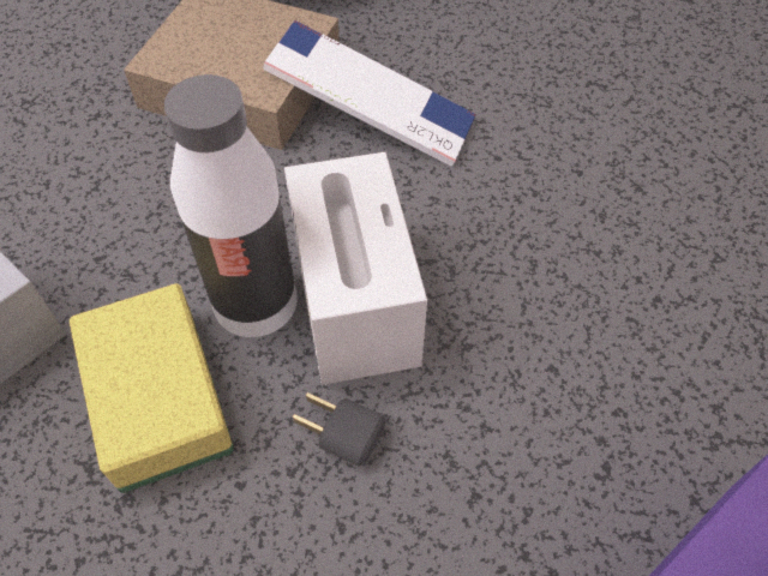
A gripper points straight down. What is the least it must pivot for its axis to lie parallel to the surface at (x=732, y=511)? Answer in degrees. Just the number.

90

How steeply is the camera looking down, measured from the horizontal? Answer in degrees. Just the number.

57

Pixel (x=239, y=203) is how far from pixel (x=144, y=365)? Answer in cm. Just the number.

9.8

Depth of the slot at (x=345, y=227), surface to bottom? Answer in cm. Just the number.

2.2

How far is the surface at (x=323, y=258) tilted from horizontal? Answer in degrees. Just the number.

0

